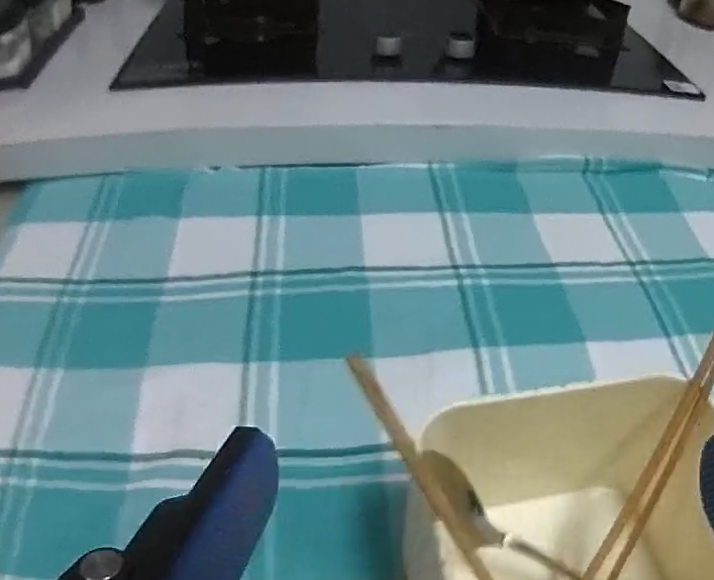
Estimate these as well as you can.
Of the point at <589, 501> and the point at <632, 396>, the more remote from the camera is the point at <589, 501>.
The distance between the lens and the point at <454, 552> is 0.232 metres.
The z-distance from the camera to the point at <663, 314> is 0.490 metres.
